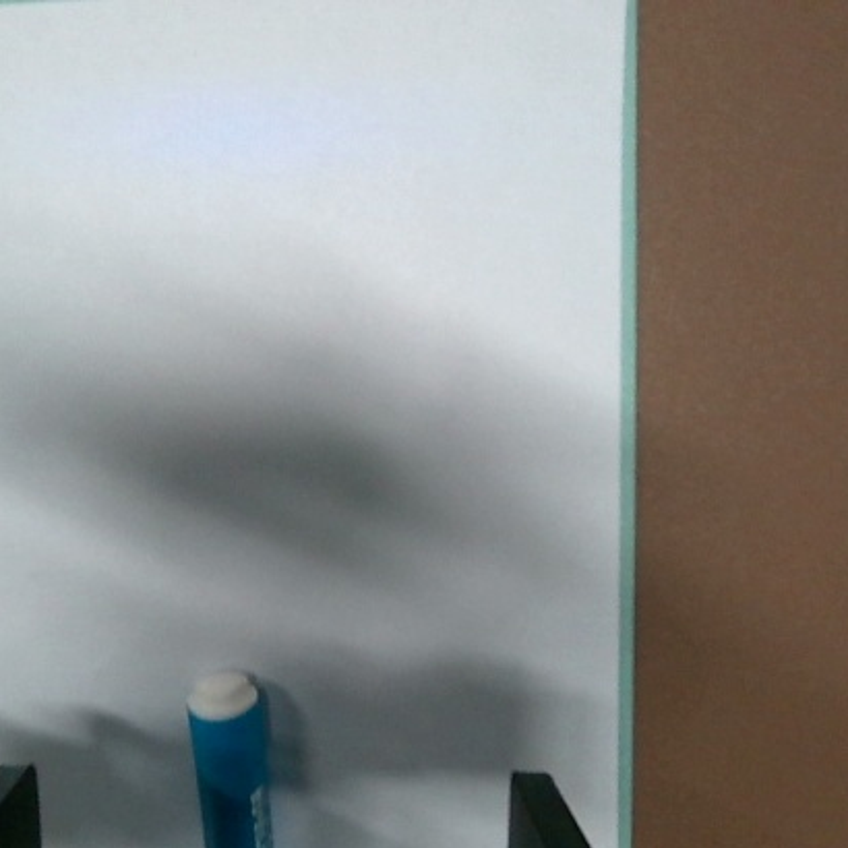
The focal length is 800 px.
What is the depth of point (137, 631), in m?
0.178
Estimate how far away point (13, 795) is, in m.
0.137
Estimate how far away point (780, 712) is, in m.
0.186
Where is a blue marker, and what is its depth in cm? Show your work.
Pixel: (226, 704)
Opposite edges: (204, 836), (270, 831)
Span in pixels = sqrt((270 - 204)^2 + (836 - 831)^2) = 66 px
True span: about 1.5 cm
Distance = focal length * true span / span in pixels = 800 * 1.5 / 66 = 18.2 cm
